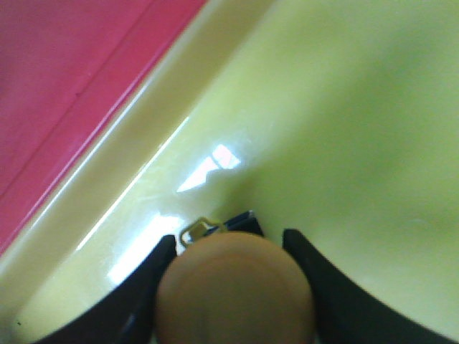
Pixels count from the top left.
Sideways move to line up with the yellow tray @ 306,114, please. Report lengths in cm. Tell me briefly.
From here, 3.2 cm to the right.
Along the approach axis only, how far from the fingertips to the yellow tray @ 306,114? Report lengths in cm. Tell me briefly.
Approximately 4.9 cm.
